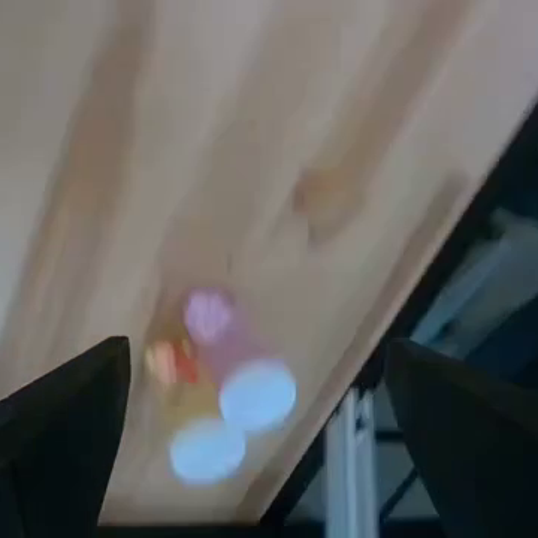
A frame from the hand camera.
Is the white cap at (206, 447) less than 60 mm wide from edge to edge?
Yes
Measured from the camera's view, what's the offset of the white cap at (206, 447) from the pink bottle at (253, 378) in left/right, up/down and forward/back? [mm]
15 to the left, 24 down, 4 forward
